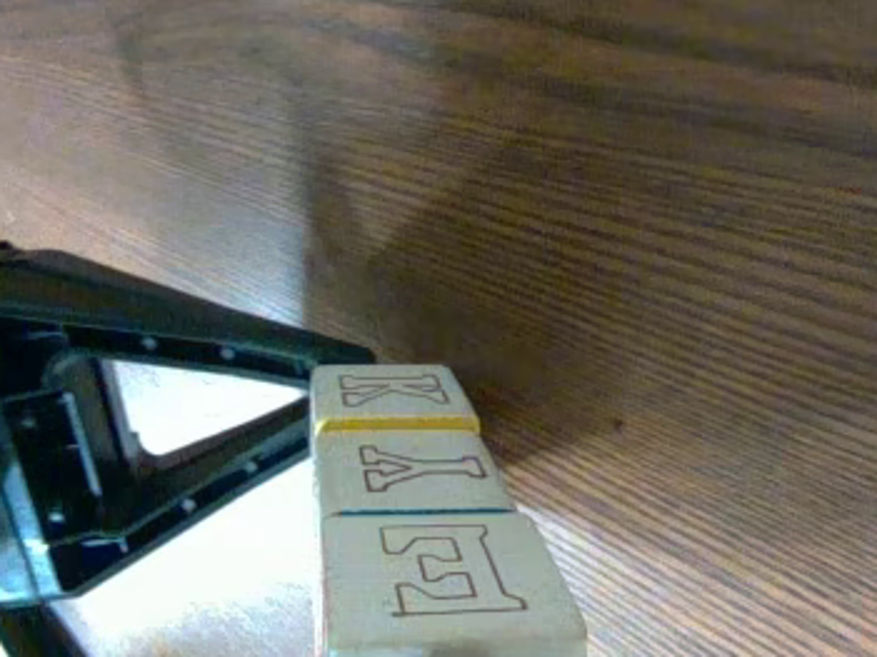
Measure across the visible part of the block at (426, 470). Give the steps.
Actual size ≈ 2.8 cm
Endpoints: (318, 474), (498, 469)
Apparent size = √((498 - 318)² + (474 - 469)²) = 180 px
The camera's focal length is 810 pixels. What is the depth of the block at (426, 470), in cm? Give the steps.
Distance from the camera = focal length · actual size / apparent size = 810 · 2.8 / 180 = 12.6 cm
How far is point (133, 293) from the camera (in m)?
0.17
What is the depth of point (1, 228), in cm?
40.8
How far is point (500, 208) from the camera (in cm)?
16.2
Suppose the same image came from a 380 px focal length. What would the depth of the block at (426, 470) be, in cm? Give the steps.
Distance from the camera = focal length · actual size / apparent size = 380 · 2.8 / 180 = 5.9 cm
